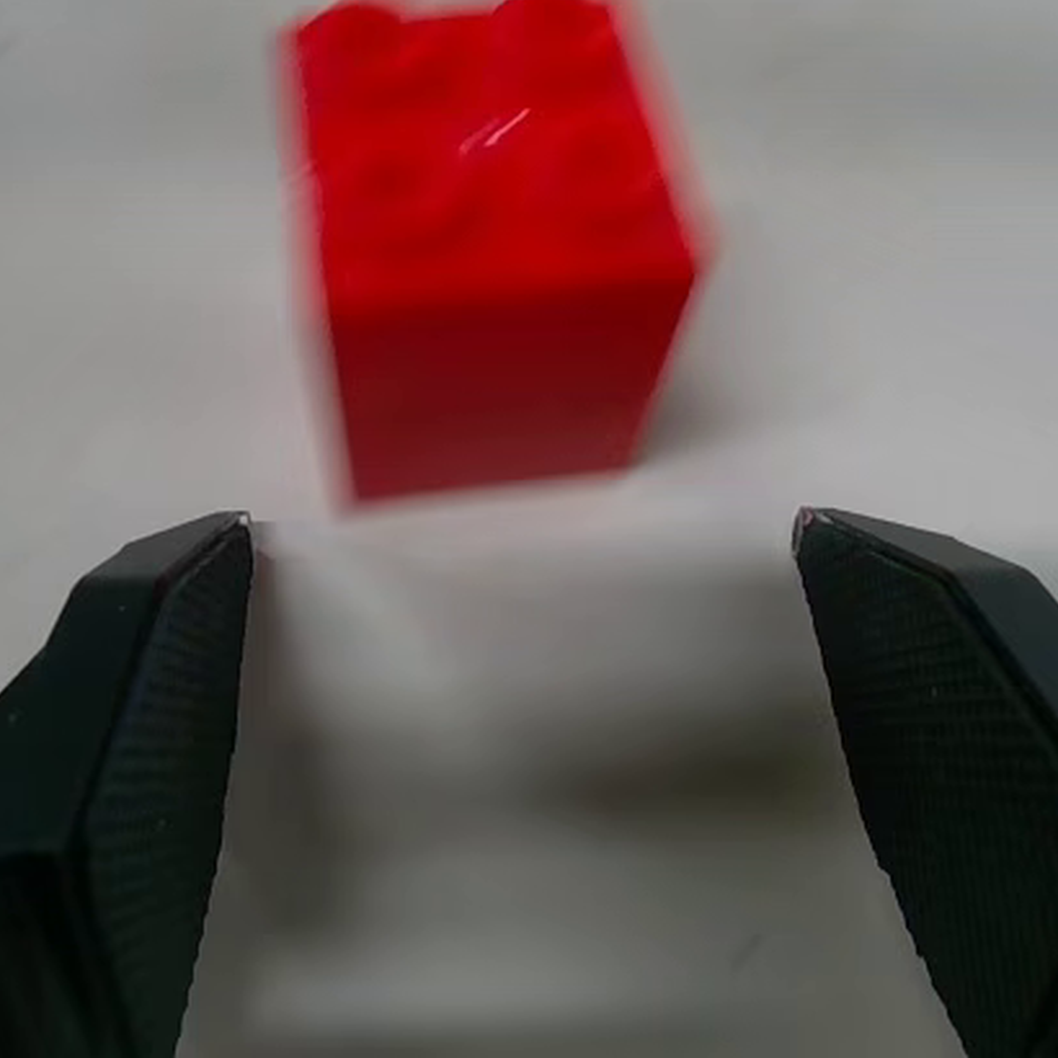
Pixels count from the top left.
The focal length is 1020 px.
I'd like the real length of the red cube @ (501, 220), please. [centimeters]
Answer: 4.4
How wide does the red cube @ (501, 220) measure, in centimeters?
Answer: 3.0
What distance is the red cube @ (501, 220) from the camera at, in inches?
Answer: 3.1
